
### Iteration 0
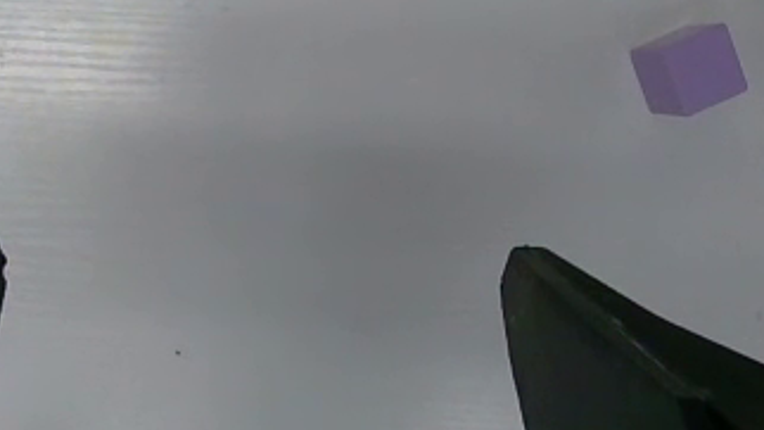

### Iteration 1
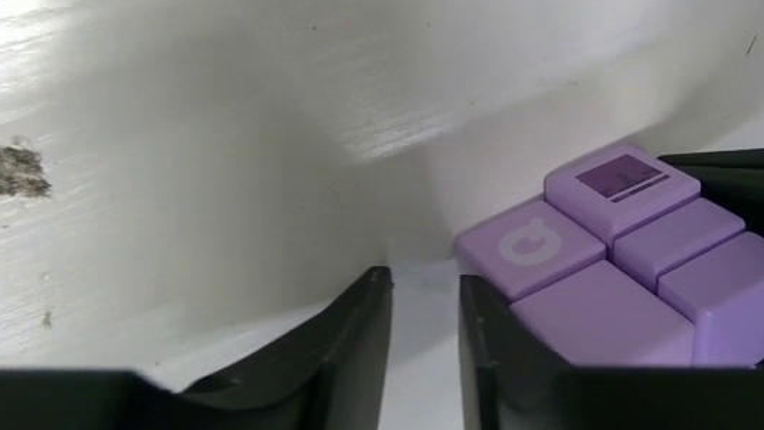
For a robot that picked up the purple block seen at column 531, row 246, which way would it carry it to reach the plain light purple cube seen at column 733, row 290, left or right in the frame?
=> right
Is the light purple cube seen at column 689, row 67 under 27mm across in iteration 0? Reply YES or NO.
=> NO
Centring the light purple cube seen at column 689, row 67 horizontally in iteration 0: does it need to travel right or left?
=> left
